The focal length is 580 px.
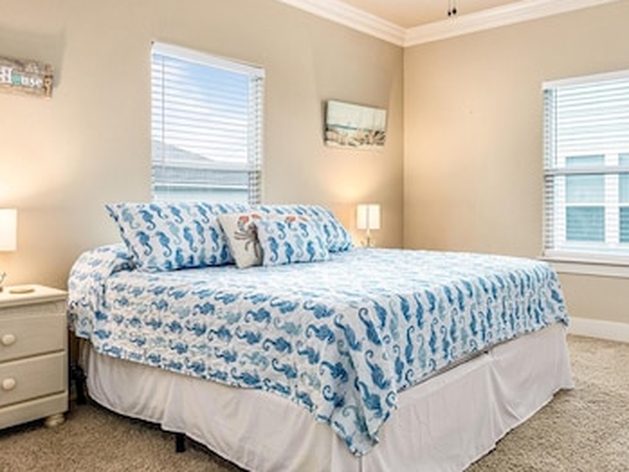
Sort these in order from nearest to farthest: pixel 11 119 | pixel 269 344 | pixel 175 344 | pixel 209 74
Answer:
pixel 269 344 < pixel 175 344 < pixel 11 119 < pixel 209 74

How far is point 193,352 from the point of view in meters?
2.52

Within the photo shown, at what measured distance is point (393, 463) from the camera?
2.09m

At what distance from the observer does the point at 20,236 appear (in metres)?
3.27

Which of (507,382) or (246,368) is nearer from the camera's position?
(246,368)

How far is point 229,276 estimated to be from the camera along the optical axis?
2863 millimetres

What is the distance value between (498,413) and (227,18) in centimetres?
318

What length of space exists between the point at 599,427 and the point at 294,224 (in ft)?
6.43

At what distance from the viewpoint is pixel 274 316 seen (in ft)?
7.16

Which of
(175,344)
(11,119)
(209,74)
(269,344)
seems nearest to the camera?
(269,344)

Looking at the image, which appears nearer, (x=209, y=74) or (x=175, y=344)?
(x=175, y=344)

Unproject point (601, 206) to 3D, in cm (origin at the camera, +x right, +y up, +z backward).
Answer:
(231, 24, -441)

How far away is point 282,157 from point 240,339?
2.46m

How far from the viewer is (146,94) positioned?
12.3 feet

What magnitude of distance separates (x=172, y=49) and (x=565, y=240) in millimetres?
3377

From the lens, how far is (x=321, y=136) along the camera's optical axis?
16.0 feet

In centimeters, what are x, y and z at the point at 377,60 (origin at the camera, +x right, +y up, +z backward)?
(61, 167, -535)

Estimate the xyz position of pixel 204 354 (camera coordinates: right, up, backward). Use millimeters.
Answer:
(-443, -484, -2466)

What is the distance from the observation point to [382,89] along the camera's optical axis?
5426mm

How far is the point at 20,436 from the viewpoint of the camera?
9.38ft

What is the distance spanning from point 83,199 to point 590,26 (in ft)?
12.8

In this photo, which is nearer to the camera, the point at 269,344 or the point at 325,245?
the point at 269,344

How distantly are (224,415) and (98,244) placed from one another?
161cm
